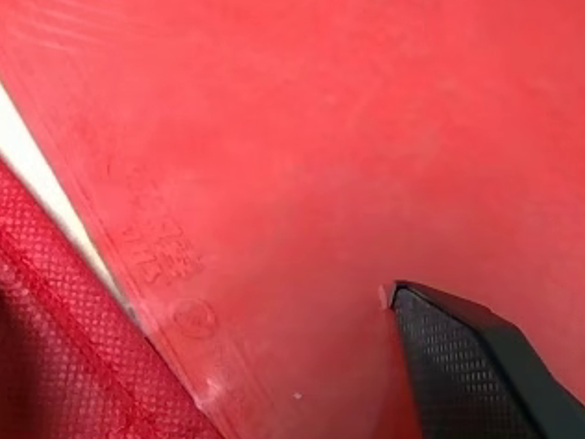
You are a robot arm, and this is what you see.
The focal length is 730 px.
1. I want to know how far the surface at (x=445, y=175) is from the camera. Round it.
0.14 metres
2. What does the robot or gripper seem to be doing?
The gripper seems to be reaching close to or touching a smooth surface, perhaps to handle that item.
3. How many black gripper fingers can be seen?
One black gripper finger can be seen.
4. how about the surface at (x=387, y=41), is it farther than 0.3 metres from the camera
no
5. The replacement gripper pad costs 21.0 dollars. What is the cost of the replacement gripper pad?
The replacement gripper pad costs 21.0 dollars.
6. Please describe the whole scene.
A smooth red surface with faint raised markings fills most of the view. A textured red fabric item is at the lower left, with a pale strip showing between the two. A dark gripper finger with a grid-textured pad comes in from the lower right.
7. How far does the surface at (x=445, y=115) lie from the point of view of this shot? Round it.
0.15 metres
